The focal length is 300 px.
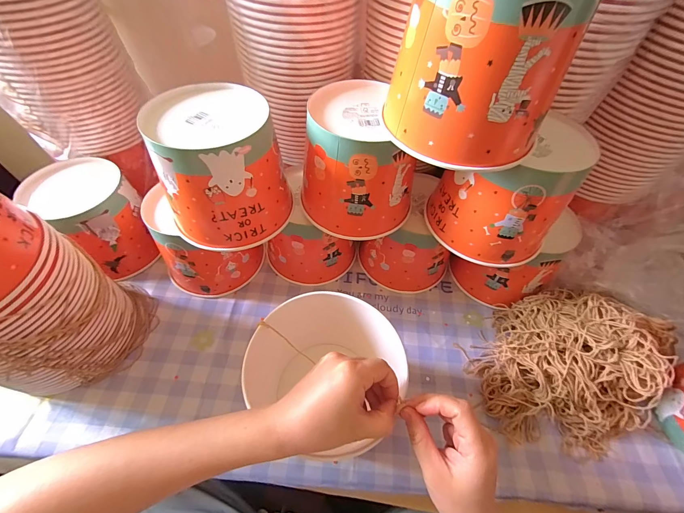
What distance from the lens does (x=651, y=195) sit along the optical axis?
0.451m

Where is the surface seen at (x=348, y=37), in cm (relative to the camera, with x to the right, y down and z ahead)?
(0.8, -26.2, 36.1)

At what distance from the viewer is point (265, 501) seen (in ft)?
2.012

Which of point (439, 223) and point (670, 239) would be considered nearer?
point (439, 223)

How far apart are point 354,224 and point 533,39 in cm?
23.7

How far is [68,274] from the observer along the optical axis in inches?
13.38

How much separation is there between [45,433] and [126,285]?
0.206 meters

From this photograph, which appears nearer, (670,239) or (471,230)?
(471,230)

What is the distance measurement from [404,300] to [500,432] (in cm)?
21.7

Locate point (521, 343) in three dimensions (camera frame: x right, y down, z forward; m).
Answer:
(0.249, 0.121, 0.420)

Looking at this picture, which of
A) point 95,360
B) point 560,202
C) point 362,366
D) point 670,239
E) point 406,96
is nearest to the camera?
point 362,366

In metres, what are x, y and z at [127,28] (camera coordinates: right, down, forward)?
(-0.348, -0.369, 0.492)

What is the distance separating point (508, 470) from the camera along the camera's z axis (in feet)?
1.240

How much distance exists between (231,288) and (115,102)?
12.94 inches

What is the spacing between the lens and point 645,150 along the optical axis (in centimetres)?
39.7

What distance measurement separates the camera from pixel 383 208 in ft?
1.221

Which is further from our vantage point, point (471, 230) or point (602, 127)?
point (602, 127)

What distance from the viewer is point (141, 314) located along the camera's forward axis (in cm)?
46.5

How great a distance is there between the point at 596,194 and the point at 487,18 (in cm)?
38.9

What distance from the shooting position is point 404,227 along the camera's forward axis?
1.426 feet

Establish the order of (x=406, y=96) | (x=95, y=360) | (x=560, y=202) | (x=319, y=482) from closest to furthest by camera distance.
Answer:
1. (x=406, y=96)
2. (x=560, y=202)
3. (x=319, y=482)
4. (x=95, y=360)

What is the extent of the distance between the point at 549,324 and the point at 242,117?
18.78 inches

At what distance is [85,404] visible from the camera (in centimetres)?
39.2
